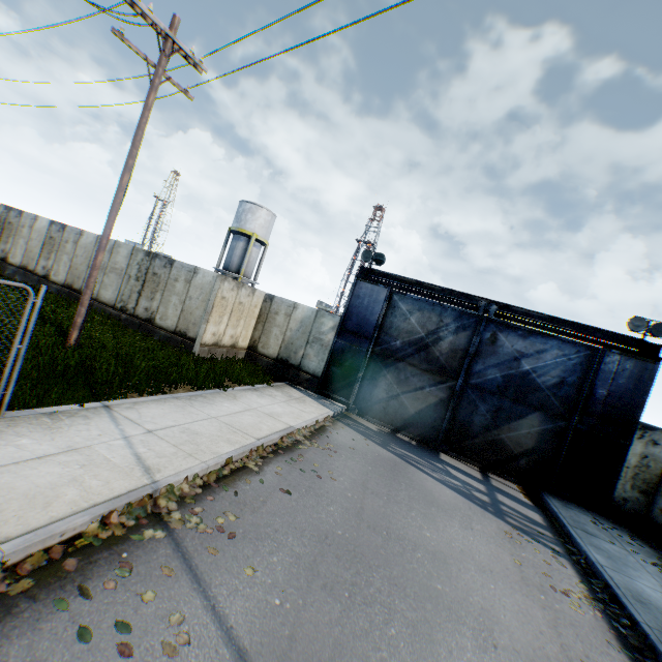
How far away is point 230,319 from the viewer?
14.4m

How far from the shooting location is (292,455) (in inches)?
317

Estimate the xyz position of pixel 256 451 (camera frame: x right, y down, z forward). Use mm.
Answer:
(-1694, 2722, 7477)

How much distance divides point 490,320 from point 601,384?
4.16 meters

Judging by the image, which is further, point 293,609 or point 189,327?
point 189,327

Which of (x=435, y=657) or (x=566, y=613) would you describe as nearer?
(x=435, y=657)

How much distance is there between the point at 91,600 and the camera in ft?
10.6

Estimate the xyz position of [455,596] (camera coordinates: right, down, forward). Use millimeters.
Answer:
(1909, 4064, 5070)

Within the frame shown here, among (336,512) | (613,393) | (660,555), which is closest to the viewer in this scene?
(336,512)

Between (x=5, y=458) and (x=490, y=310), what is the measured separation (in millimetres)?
13704

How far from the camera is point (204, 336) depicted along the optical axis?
13258 mm

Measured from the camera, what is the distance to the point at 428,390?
1343cm

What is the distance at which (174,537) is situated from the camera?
4352 millimetres

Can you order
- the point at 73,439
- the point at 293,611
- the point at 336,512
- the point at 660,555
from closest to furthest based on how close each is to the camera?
the point at 293,611
the point at 73,439
the point at 336,512
the point at 660,555

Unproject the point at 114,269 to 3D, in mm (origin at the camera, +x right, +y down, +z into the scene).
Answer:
(-9902, -2812, 15125)

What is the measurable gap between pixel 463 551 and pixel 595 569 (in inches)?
139

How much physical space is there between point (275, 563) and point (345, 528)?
1727 millimetres

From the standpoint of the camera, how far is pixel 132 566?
3.74m

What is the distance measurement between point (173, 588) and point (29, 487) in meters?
2.22

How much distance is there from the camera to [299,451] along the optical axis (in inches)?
333

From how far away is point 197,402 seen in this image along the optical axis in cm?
882

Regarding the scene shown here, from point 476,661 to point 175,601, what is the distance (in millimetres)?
3655

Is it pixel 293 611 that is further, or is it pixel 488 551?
pixel 488 551
